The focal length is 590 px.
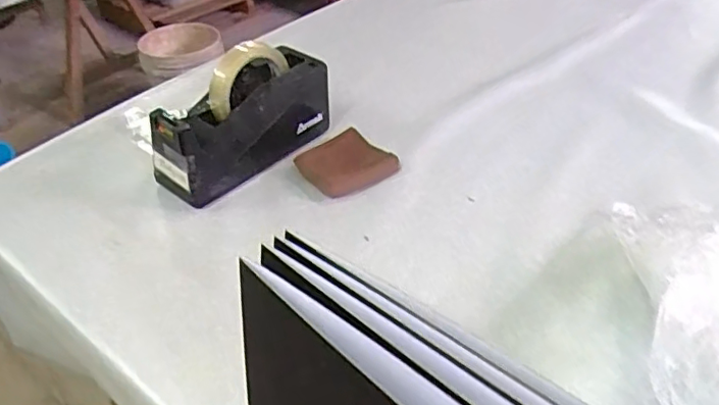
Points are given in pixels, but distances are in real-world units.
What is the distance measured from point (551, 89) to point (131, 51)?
7.073ft

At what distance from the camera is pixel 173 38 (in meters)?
2.29

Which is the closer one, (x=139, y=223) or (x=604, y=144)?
(x=139, y=223)

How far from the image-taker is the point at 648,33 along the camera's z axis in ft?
3.10

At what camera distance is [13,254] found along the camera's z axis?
0.56 meters

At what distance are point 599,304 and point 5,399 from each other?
147.1cm

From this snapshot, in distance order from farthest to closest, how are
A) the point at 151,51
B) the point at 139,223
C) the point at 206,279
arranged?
the point at 151,51 > the point at 139,223 > the point at 206,279

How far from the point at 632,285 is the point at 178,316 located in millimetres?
402

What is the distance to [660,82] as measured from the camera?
2.674 ft

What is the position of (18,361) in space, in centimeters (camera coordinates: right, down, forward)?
(-86.2, 40.2, 148.2)

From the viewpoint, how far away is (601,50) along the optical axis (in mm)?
901

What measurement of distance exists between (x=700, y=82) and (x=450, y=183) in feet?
1.40

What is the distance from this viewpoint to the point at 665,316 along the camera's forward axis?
0.37m

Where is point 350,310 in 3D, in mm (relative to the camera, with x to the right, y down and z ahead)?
(-4, 42, 232)

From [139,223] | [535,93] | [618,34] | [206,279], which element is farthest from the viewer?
[618,34]

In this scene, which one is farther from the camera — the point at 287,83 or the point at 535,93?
the point at 535,93

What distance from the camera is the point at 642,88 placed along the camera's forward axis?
0.80m

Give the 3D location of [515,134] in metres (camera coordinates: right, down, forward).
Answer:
(0.186, -0.082, 0.710)

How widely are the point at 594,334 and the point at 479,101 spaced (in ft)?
1.24

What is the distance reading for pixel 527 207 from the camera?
0.61m

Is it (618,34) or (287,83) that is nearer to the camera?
(287,83)

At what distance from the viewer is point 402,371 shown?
20.7 centimetres

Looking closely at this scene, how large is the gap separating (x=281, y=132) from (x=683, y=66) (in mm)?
593
